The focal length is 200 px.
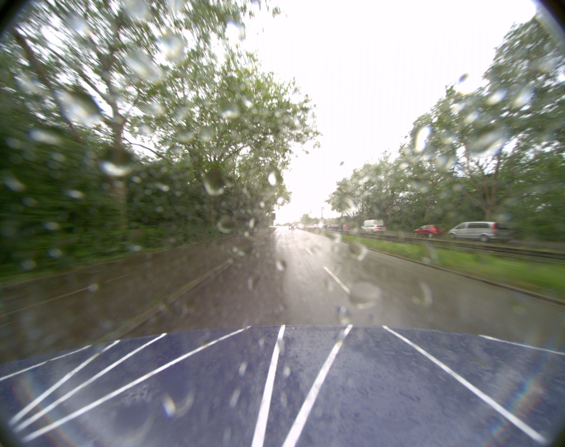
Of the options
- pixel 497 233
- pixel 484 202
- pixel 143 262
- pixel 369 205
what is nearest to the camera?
pixel 143 262

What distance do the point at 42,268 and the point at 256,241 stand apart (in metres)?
12.5

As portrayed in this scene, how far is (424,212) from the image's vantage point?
35799 mm

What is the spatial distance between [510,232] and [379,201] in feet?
104

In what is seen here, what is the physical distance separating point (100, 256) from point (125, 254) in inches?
49.0

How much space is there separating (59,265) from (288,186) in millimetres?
59435

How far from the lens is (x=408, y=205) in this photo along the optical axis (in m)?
45.7

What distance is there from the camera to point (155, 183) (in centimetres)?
1258

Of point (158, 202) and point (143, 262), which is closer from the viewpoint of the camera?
point (143, 262)

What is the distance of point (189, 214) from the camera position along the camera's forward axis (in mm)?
14423

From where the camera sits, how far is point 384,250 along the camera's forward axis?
401 inches

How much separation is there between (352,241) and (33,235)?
1551cm

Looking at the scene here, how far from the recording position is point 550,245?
15.5 metres

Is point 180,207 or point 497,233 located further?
point 497,233

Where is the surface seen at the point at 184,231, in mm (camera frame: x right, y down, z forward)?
(-6678, 368, 13403)

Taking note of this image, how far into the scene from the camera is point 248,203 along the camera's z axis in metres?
33.8

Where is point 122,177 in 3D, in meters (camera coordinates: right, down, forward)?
(-7.45, -2.21, 9.19)

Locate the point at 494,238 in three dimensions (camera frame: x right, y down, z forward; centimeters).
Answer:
(1827, 110, 1718)

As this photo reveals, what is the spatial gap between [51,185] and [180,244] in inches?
279

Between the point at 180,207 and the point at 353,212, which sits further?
the point at 353,212

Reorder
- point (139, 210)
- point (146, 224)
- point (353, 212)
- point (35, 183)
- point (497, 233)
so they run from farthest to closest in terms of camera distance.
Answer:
point (353, 212), point (497, 233), point (146, 224), point (139, 210), point (35, 183)

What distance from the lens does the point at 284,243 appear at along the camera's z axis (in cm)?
1678

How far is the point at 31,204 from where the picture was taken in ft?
16.6
